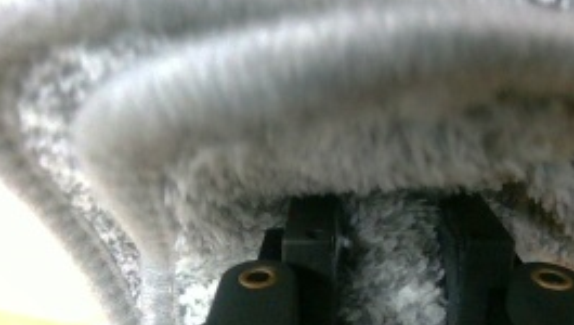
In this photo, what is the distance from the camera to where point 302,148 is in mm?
83

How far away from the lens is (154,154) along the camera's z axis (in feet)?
0.288

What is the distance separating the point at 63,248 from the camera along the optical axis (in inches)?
4.70

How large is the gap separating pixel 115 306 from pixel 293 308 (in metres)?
0.084

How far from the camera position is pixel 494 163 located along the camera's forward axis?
0.080 m

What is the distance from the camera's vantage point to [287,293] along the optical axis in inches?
2.68

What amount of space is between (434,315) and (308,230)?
2.6cm

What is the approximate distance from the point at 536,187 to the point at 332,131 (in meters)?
0.041

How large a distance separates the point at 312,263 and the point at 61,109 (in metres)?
0.056

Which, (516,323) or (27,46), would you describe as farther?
(27,46)

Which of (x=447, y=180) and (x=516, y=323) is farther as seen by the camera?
(x=447, y=180)

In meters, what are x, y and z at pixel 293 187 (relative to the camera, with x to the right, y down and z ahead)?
(0.001, 0.005, 0.090)

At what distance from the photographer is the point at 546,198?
8.6 cm

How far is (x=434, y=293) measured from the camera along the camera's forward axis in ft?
0.261

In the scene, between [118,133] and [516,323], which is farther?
[118,133]

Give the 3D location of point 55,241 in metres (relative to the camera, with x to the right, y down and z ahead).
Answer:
(-0.055, 0.019, 0.117)

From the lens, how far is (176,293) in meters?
0.115

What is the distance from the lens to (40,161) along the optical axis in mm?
103

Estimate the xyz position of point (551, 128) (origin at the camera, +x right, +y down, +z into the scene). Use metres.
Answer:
(0.045, -0.006, 0.076)

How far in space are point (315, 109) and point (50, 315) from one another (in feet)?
0.508

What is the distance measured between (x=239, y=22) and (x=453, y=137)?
1.58 inches
